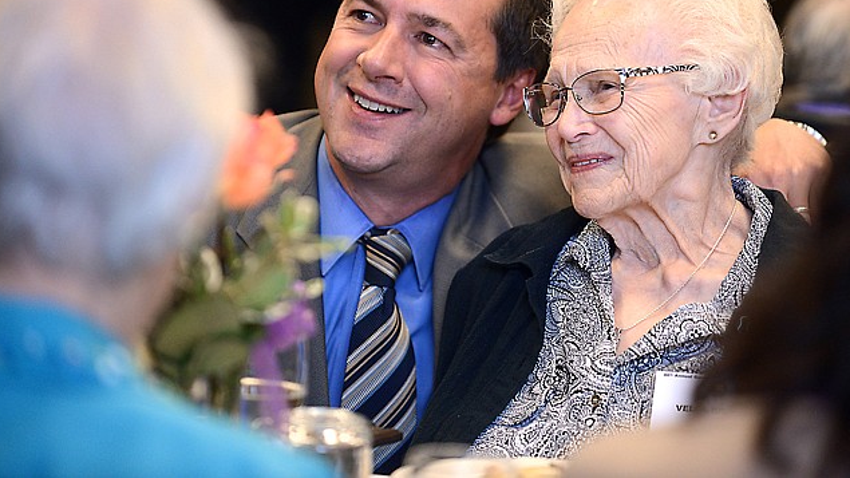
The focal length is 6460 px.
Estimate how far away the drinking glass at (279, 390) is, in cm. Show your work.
Edge pixels: (284, 349), (284, 438)
True size ≈ 6.5 cm
Size in pixels = 438 − 349 = 89 px
Depth = focal length × true size / size in pixels = 6460 × 6.5 / 89 = 471.8 cm
